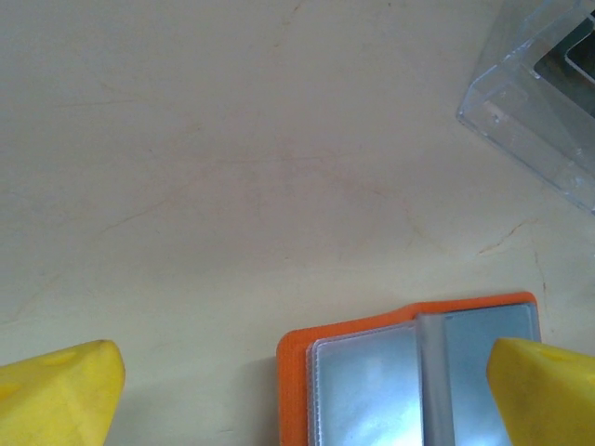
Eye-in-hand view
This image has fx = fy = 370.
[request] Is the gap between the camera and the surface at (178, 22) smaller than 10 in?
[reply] Yes.
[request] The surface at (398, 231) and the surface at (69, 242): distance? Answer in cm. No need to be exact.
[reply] 13
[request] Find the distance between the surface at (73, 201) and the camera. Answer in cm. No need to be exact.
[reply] 13
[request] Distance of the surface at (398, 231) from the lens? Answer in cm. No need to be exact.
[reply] 17
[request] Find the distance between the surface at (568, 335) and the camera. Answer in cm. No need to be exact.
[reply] 19
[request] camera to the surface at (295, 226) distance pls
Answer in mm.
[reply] 155
